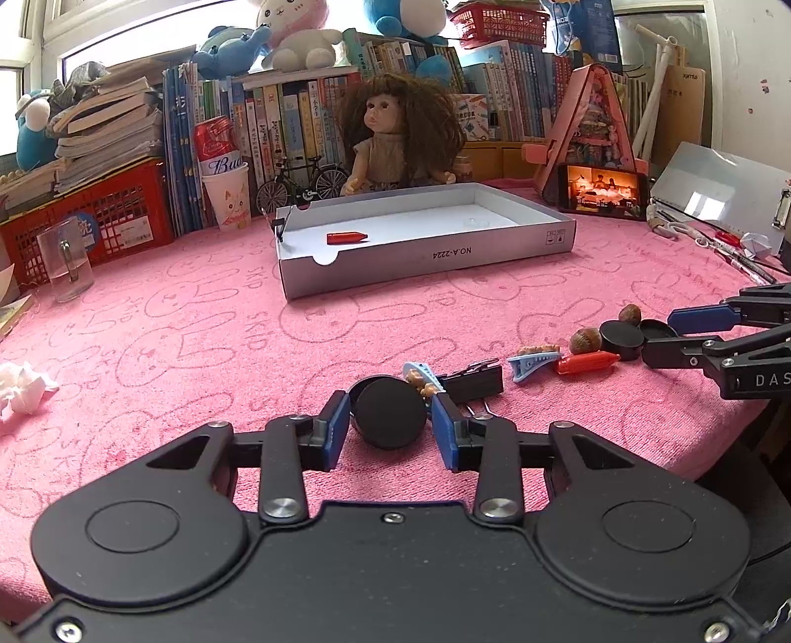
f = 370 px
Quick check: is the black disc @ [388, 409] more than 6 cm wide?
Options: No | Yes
No
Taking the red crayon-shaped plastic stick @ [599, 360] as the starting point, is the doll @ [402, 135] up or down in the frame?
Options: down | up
up
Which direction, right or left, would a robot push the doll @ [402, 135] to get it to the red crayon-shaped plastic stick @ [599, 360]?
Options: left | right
right
